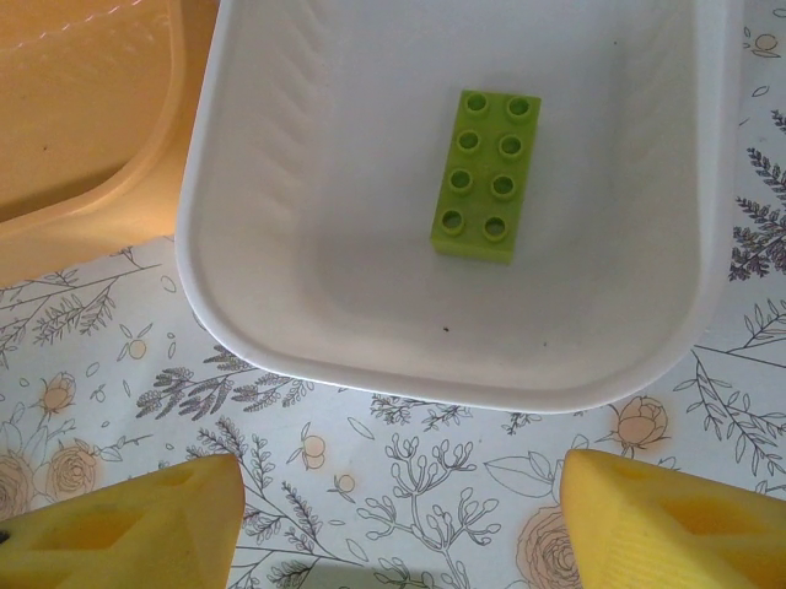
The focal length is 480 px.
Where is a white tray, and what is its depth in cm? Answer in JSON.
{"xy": [307, 246], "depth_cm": 21.3}
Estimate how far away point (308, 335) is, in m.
0.190
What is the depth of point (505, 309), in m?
0.193
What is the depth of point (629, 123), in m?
0.193
